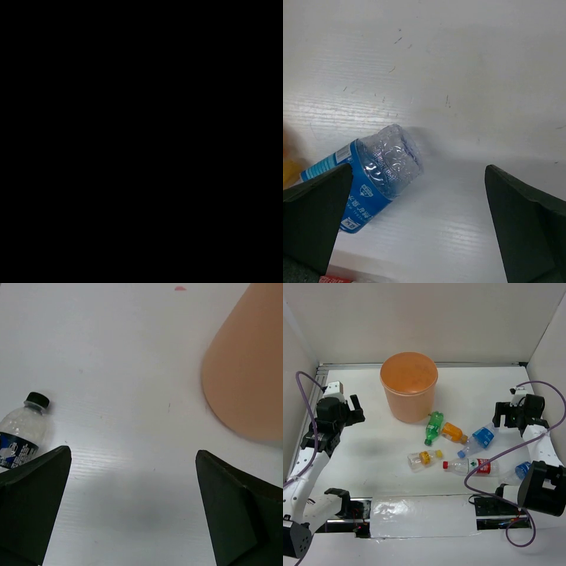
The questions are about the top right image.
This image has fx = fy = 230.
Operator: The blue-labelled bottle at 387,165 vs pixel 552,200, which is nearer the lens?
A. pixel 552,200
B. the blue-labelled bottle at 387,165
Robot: A
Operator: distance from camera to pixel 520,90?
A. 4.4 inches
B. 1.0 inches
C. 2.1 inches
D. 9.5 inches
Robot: D
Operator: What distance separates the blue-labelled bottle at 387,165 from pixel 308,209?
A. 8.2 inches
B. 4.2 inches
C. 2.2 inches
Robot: B
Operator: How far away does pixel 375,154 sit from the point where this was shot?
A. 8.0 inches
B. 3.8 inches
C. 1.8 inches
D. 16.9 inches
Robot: A
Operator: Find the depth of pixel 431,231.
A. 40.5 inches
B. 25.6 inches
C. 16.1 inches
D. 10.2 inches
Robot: D
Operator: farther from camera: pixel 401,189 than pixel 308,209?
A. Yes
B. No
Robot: A
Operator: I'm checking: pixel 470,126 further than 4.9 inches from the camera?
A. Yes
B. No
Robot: A
